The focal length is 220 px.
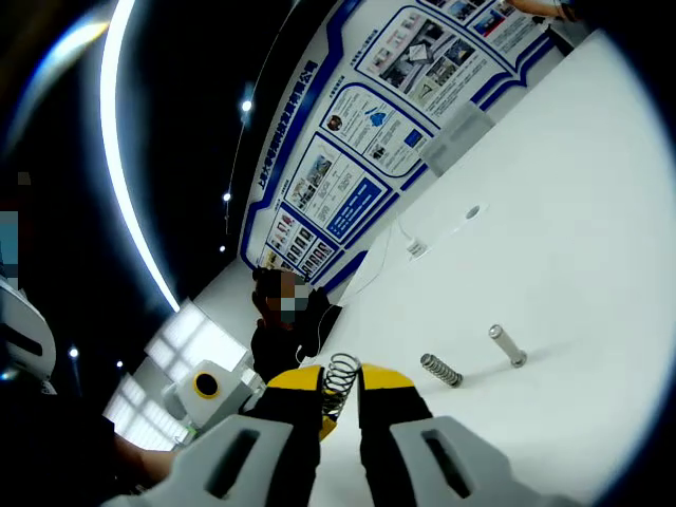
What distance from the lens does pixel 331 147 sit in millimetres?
2246

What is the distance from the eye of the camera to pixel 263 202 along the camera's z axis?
329.1cm

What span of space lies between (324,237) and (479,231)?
9.646 ft

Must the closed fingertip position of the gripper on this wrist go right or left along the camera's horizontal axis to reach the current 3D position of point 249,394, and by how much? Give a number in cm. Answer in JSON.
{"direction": "left", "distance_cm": 10.0}

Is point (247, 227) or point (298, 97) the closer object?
point (298, 97)

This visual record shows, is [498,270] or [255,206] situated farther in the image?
[255,206]

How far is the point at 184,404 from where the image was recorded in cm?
13.2

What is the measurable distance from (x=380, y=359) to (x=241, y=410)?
0.833 feet

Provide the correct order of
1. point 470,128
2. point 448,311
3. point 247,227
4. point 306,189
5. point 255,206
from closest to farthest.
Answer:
point 448,311 < point 470,128 < point 306,189 < point 255,206 < point 247,227

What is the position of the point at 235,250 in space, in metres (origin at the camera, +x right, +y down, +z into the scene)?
(-2.487, -0.236, 4.747)

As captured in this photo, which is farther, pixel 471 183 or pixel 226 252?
pixel 226 252

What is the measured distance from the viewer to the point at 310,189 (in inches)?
109.12

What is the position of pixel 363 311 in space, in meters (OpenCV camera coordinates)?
(0.062, 0.141, 0.615)

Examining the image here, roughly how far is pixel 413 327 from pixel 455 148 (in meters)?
0.925

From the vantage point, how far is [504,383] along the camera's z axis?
0.135 metres

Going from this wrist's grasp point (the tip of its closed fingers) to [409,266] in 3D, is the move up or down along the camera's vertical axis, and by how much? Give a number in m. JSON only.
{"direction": "up", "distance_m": 0.047}

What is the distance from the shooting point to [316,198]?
282.4 centimetres

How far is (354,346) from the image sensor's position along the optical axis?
494mm

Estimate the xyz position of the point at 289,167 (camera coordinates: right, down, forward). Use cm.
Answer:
(-67.7, -121.7, 265.4)

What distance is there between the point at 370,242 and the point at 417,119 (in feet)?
5.542

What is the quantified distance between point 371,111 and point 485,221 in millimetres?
1998

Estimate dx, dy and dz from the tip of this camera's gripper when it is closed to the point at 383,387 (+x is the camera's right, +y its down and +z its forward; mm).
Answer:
(13, -11, -47)

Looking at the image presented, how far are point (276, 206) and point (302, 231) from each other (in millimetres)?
575

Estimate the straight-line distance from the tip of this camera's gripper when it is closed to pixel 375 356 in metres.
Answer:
0.285

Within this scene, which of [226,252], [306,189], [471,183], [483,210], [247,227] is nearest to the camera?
[483,210]

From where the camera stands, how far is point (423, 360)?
187mm

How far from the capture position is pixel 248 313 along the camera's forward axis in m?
4.400
